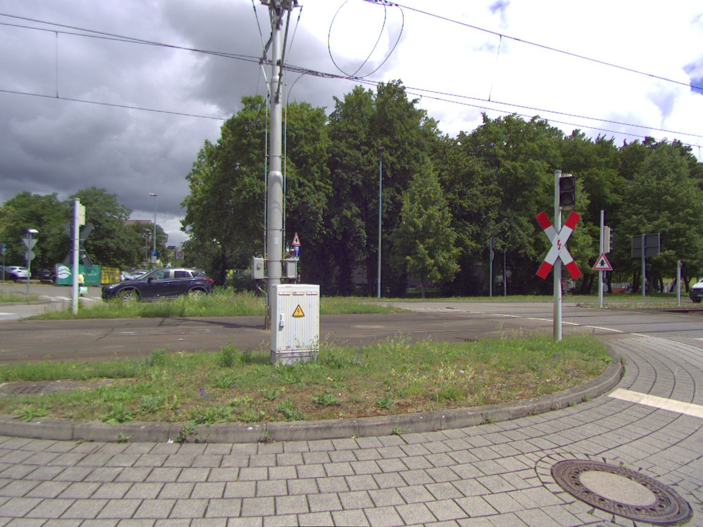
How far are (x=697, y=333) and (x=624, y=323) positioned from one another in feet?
5.75

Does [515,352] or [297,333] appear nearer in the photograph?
[297,333]

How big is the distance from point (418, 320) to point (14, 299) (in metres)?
18.5

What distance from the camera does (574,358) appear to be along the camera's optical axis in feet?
21.2

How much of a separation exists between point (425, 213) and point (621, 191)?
61.0 ft

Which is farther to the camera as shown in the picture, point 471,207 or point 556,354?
point 471,207

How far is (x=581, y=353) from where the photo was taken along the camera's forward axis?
267 inches

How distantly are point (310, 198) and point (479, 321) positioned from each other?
1796 cm

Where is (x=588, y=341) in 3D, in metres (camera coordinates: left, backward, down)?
(-4.19, -7.91, 1.33)

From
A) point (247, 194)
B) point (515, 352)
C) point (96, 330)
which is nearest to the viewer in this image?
point (515, 352)

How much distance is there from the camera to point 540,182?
34314 millimetres

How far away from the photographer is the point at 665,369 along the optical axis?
649 cm

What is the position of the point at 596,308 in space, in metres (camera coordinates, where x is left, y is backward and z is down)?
(-9.46, -17.27, 1.69)

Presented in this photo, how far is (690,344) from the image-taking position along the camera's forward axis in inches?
335

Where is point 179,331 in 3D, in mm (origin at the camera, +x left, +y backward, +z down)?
(3691, -9073, 1403)

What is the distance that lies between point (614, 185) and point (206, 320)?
4008 cm

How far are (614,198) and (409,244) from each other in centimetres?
2259

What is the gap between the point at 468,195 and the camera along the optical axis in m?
30.9

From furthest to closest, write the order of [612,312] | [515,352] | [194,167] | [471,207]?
[194,167] → [471,207] → [612,312] → [515,352]

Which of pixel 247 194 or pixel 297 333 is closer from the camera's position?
pixel 297 333

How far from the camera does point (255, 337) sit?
8.42 metres

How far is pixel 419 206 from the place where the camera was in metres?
27.0

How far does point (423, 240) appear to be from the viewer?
2683cm
